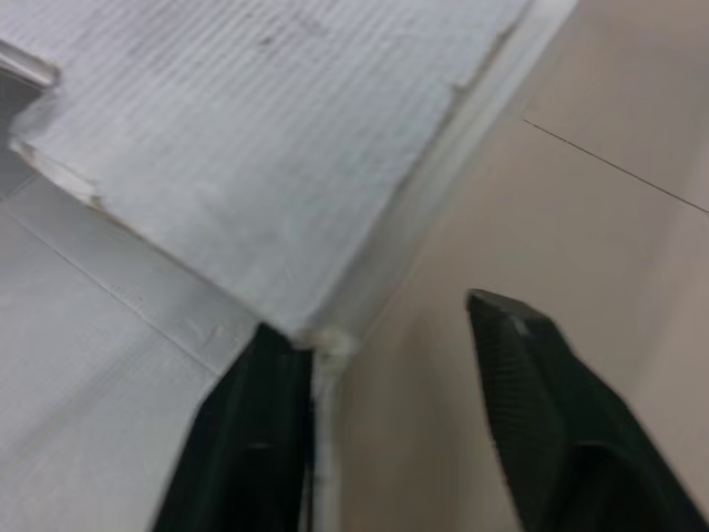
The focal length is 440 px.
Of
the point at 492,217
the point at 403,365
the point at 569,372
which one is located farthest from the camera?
the point at 492,217

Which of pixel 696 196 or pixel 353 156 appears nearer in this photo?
pixel 353 156

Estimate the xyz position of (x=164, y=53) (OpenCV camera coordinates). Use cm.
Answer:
(-3.5, -4.0, 8.0)

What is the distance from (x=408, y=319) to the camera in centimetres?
14.2

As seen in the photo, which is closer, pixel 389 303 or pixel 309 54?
pixel 309 54

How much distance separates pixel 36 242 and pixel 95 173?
127mm

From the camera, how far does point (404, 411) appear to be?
0.116 metres

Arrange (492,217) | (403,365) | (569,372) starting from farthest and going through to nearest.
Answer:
1. (492,217)
2. (403,365)
3. (569,372)

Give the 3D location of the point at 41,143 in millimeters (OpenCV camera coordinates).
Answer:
(-52, -21, 72)

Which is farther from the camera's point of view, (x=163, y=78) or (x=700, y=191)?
(x=700, y=191)

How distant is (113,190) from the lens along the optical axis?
69 millimetres

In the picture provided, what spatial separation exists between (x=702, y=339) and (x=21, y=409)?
21.6 cm

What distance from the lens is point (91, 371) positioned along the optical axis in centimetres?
14.0

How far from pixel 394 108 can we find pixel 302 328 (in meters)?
0.040

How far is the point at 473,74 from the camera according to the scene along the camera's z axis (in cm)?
7.7

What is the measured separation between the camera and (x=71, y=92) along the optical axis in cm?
7.5

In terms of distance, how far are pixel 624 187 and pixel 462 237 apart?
71 mm

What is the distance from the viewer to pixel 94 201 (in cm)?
6.8

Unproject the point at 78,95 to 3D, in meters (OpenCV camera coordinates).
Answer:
(-0.048, -0.030, 0.075)

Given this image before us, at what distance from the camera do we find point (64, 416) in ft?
0.435

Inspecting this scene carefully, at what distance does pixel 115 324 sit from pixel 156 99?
9.9 centimetres

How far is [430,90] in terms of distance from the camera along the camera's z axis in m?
0.075
